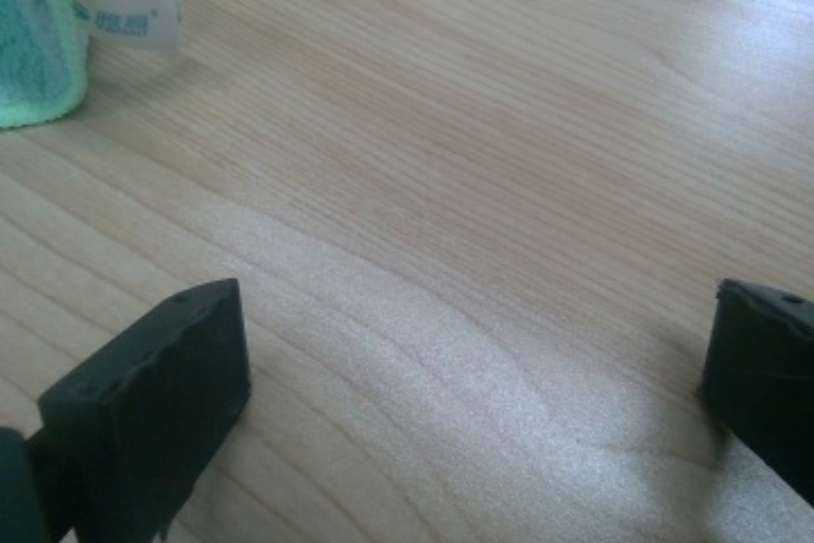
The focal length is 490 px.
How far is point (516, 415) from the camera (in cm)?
9.5
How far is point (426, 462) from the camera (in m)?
0.091
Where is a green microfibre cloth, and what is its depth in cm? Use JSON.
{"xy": [16, 39], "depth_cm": 12.3}
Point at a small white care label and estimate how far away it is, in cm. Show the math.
Location: (136, 23)
Edge pixels: (82, 23), (179, 23)
Apparent size = 179 - 82 = 97 px
Actual size ≈ 2.5 cm
Distance from the camera = focal length * actual size / apparent size = 490 * 2.5 / 97 = 12.6 cm
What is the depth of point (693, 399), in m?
0.096
